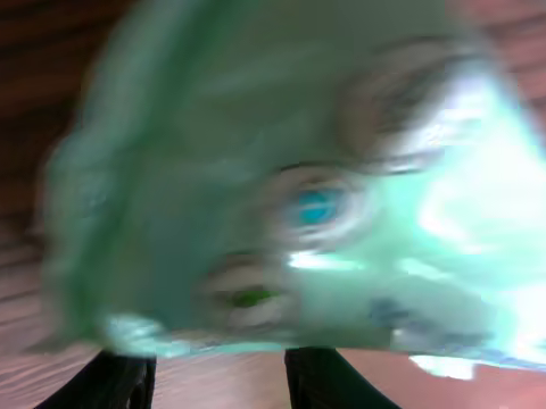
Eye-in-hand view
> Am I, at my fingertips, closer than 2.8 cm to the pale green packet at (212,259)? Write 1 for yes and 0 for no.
0
